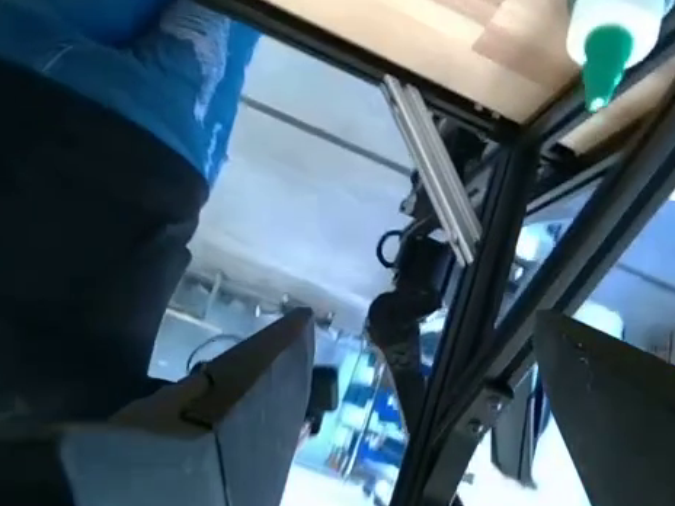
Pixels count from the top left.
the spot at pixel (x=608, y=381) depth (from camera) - 7 centimetres
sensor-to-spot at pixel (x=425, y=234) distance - 56 centimetres
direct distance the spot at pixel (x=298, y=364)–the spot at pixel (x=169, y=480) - 4 centimetres
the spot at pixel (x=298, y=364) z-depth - 9 centimetres
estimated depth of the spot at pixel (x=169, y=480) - 5 centimetres
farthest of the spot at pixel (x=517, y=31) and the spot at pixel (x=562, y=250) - The spot at pixel (x=517, y=31)
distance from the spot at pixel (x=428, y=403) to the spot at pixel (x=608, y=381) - 24 centimetres
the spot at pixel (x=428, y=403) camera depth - 30 centimetres
